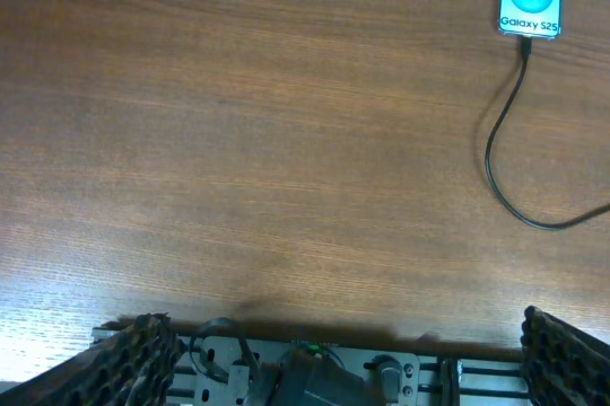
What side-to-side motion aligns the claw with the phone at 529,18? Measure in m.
right by 0.194 m
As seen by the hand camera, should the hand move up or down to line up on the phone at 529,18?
up
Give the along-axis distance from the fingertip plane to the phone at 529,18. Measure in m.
0.381 m
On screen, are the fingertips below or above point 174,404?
above
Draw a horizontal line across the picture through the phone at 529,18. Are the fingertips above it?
no
